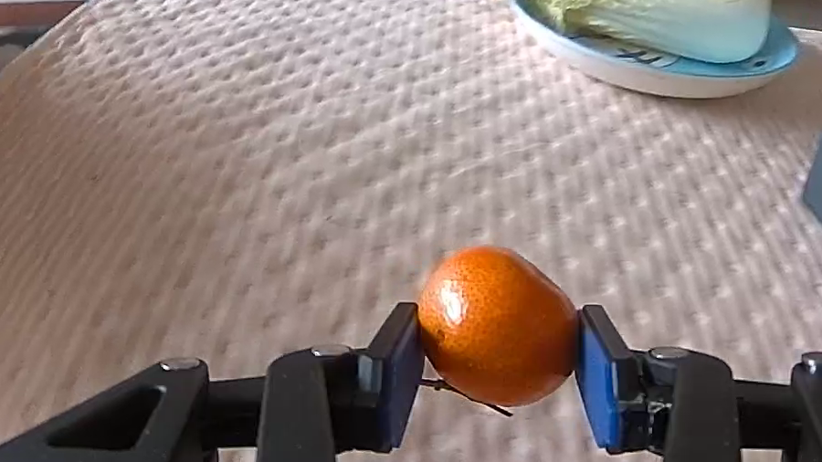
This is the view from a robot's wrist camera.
Query: To pick up the orange at x=500, y=332, how wide is it across? Tell me briefly.
Result: About 3.6 cm, judging by the image.
Query: From where this photo was taken, how far away is the orange at x=500, y=332? Tell me briefly.
Result: Maybe 13.2 cm.
Query: I'd like the distance from the camera to the blue-rimmed plate. Tell me briefly.
Result: Estimated at 37.9 cm.
